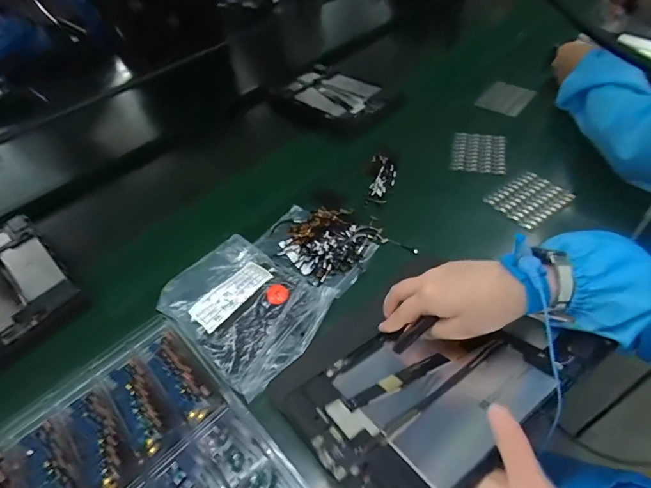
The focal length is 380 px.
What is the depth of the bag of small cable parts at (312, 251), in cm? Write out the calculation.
Opposite edges: (280, 217), (364, 270)
Physical size ≈ 13.3 cm
Size in the image = sqrt((364 - 280)^2 + (270 - 217)^2) = 99 px
Depth = focal length * physical size / size in the image = 380 * 13.3 / 99 = 51.1 cm
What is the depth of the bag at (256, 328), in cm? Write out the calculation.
Opposite edges: (201, 257), (298, 357)
Physical size ≈ 15.8 cm
Size in the image = sqrt((298 - 201)^2 + (357 - 257)^2) = 139 px
Depth = focal length * physical size / size in the image = 380 * 15.8 / 139 = 43.2 cm
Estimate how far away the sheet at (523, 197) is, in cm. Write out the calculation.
Opposite edges: (483, 201), (574, 196)
Physical size ≈ 12.7 cm
Size in the image = sqrt((574 - 483)^2 + (201 - 196)^2) = 91 px
Depth = focal length * physical size / size in the image = 380 * 12.7 / 91 = 53.0 cm
